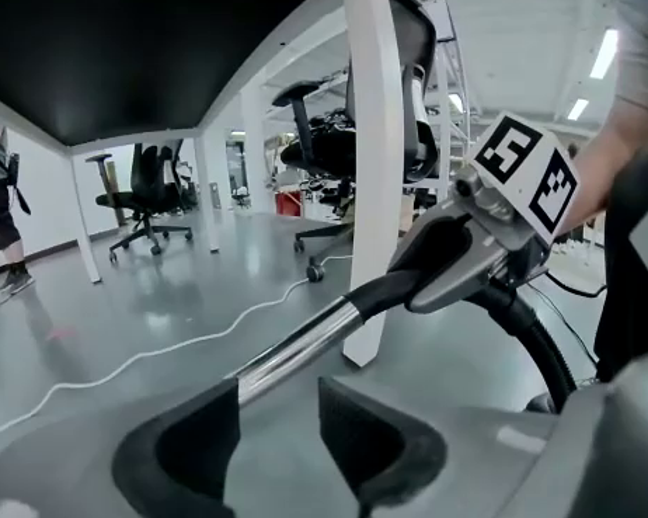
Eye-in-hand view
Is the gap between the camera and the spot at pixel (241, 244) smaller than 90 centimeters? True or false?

False

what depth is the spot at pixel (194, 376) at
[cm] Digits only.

34.4

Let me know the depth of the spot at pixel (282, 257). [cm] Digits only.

105.8

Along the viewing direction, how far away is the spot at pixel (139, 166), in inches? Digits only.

38.9

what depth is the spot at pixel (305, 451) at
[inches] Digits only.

9.6

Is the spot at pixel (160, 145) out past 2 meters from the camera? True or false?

False

